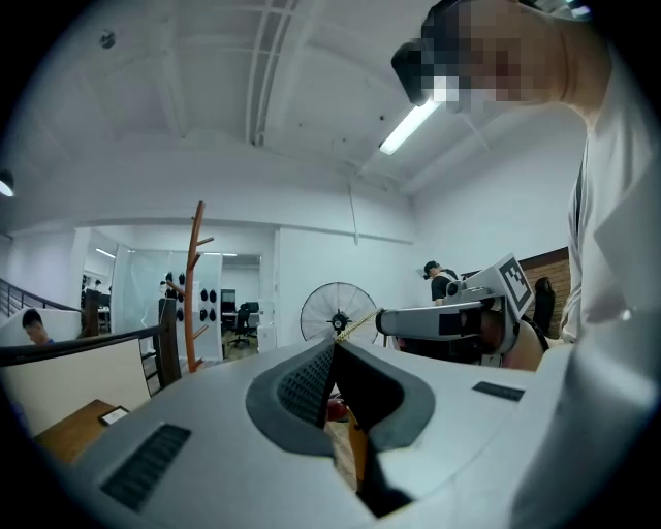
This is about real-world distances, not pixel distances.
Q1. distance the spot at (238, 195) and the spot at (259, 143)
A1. 0.95 m.

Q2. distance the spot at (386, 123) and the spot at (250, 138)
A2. 1.95 m.

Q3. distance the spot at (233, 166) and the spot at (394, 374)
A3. 2.49 m.

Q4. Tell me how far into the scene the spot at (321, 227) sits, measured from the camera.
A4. 2.00 m.

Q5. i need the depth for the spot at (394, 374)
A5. 0.06 m.

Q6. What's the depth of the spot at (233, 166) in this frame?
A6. 1.69 m.

